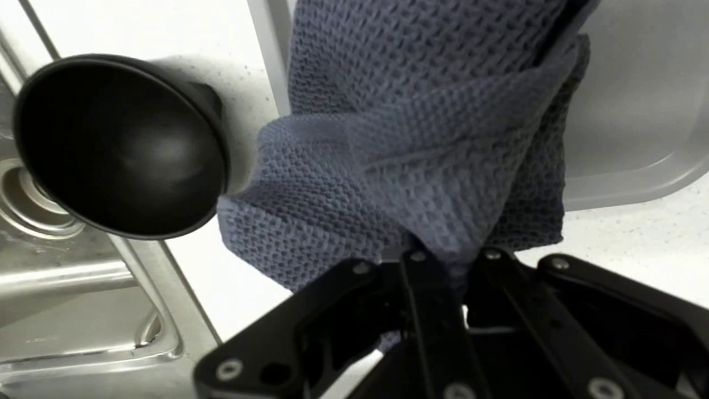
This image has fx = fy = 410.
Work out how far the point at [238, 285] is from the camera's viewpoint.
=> 38.7 cm
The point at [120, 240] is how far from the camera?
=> 36.2 cm
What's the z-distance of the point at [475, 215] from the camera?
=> 12.6 cm
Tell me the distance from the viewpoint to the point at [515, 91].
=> 12.3 cm
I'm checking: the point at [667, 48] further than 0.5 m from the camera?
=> no
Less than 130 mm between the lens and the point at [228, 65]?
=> no
